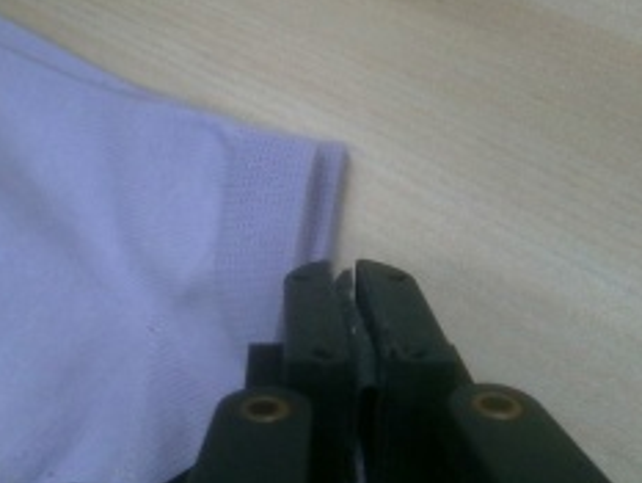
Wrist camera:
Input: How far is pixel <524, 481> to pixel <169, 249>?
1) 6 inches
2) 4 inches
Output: 2
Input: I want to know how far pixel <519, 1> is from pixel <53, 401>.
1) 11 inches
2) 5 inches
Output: 2
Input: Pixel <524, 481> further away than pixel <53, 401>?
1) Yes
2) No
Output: 2
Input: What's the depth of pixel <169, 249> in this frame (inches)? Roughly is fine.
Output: 5 inches
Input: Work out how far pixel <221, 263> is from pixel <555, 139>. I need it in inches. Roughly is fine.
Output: 3 inches
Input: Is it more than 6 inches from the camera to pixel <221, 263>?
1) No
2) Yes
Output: 1
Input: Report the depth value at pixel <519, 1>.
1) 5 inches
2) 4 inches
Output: 1
